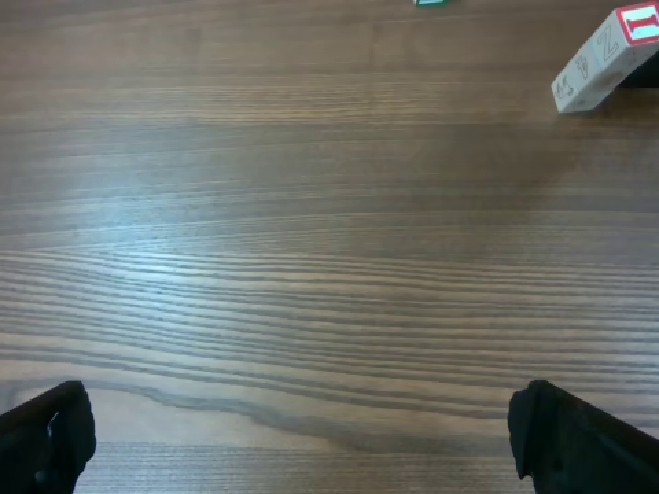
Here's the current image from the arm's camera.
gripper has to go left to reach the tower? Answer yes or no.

No

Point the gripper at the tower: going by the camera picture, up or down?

Up

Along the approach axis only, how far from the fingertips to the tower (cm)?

26.3 cm

